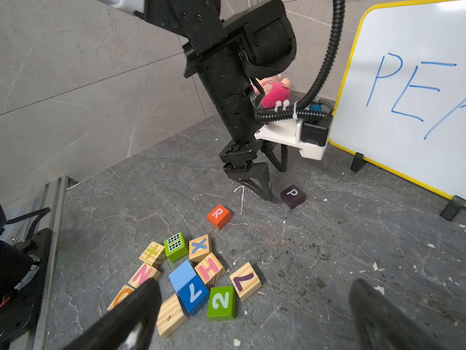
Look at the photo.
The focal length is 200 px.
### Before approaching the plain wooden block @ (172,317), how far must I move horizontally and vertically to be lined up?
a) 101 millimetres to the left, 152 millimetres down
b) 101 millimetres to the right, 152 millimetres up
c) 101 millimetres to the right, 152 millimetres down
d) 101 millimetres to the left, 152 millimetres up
a

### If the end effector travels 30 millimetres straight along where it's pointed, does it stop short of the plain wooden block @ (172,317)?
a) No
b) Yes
b

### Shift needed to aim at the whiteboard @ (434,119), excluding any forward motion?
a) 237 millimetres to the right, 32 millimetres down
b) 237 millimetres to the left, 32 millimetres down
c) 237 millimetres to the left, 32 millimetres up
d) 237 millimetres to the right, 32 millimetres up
d

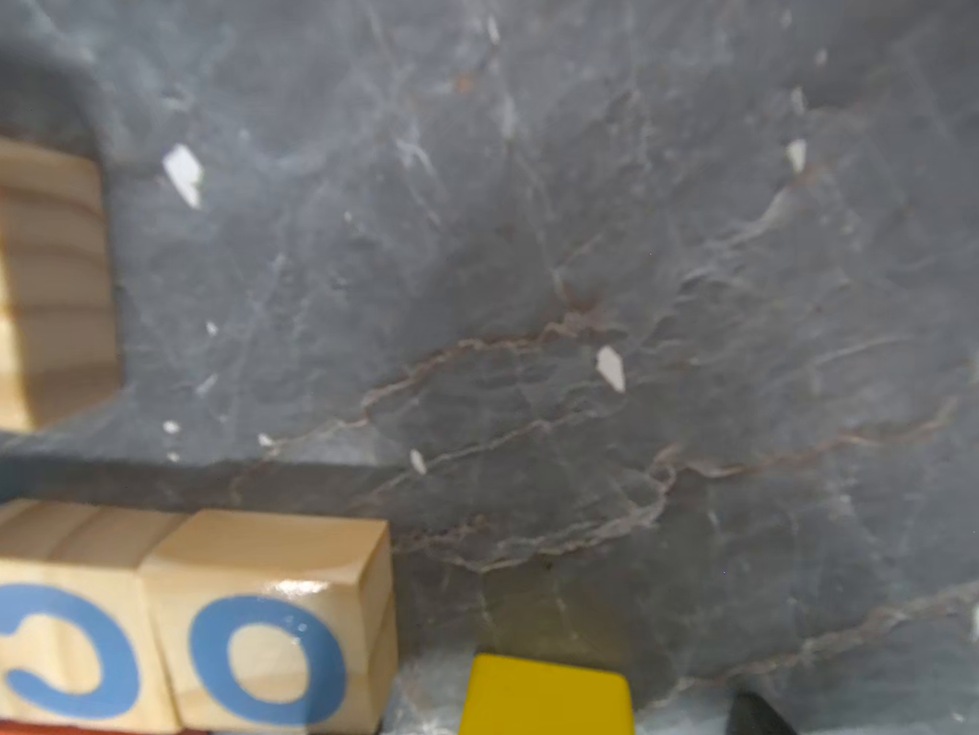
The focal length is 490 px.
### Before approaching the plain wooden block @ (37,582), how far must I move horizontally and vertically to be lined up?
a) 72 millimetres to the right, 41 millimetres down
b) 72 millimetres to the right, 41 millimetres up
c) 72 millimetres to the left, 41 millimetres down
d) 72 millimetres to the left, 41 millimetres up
d

